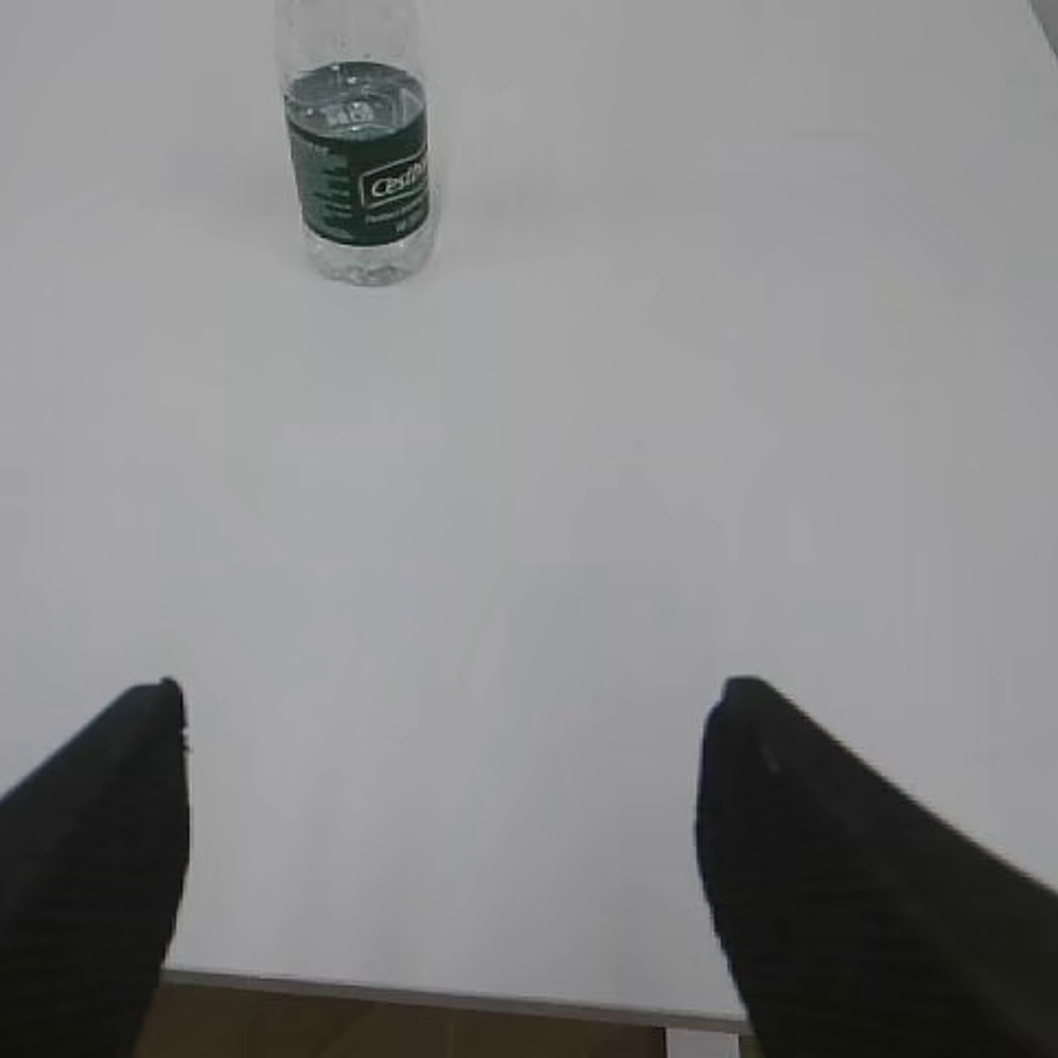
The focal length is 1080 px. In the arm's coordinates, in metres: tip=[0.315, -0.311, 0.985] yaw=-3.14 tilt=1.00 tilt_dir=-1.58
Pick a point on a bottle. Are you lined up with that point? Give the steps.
Bottle: pixel (358, 166)
Where the gripper would land if lowered vertically: (411, 1012)
Error right in the image ≈ -0.022 m
Error up in the image ≈ 0.311 m
Image right, in the arm's axes = (cos(yaw), sin(yaw)) = (cos(-3.14), sin(-3.14)) = (-1.000, -0.002)
Image up, in the arm's axes = (-sin(yaw), cos(yaw)) = (0.002, -1.000)
Move = error right × image right + error up × image up = -0.022 × (-1.000, -0.002) + 0.311 × (0.002, -1.000) = (0.023, -0.311) m
New position = tip + move = (0.315, -0.311) + (0.023, -0.311) = (0.338, -0.622) m
Length of the move = √(0.023² + (-0.311)²) = 0.312 m
Lined up (within 0.02 m)? 0.312 ≥ 0.02, so no
